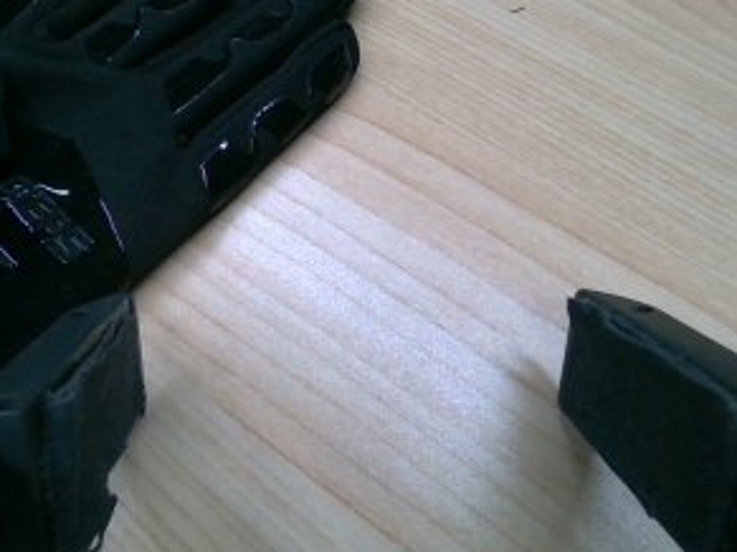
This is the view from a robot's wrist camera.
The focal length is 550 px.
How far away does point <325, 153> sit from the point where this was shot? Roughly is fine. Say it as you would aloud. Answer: one hundred thirty-four millimetres
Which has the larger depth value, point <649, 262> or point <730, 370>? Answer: point <649, 262>
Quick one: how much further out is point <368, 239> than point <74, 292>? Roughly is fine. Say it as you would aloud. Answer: thirty millimetres
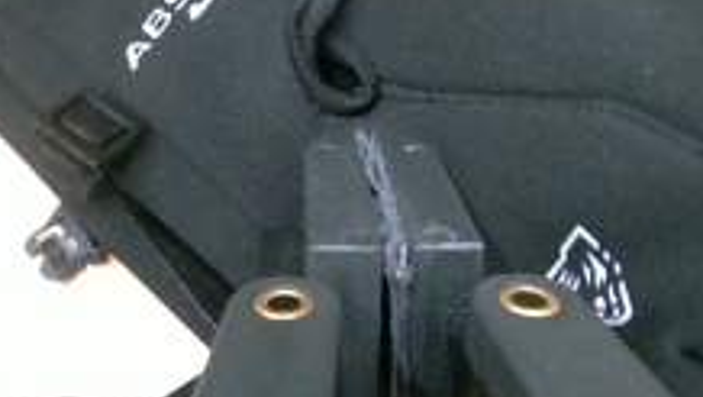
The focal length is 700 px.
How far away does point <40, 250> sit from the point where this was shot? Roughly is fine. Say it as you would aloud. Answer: one hundred nine millimetres
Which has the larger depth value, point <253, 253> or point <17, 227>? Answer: point <17, 227>
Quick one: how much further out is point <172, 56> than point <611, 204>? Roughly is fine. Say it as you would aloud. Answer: twenty millimetres
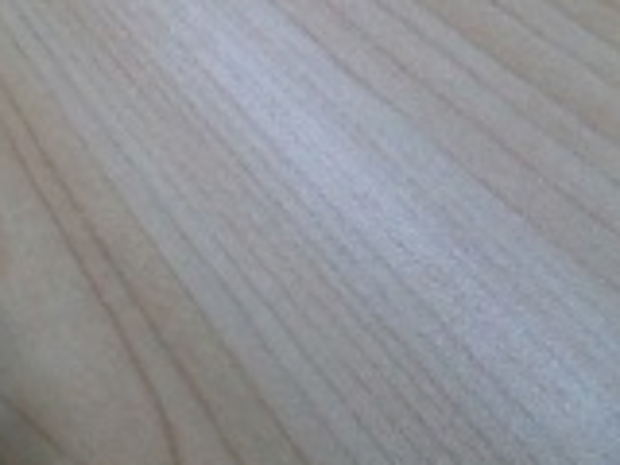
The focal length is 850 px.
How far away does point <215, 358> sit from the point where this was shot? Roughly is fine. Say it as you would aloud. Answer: one hundred one millimetres
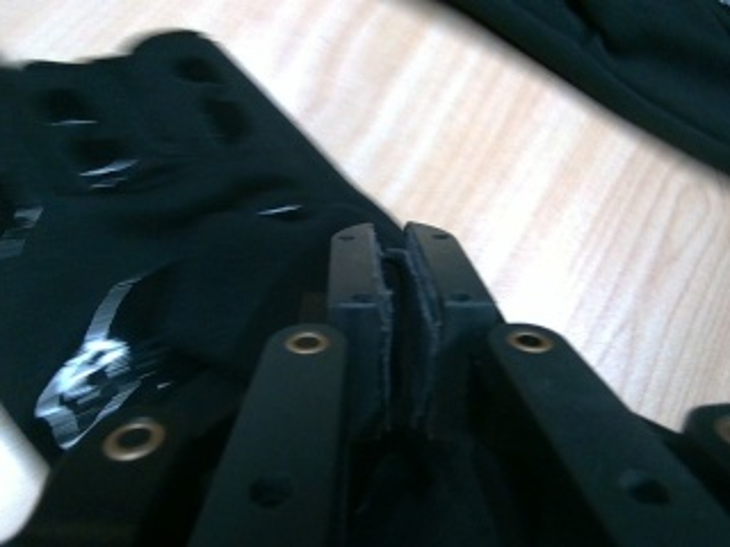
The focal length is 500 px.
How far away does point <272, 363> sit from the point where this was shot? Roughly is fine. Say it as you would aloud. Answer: seventy millimetres
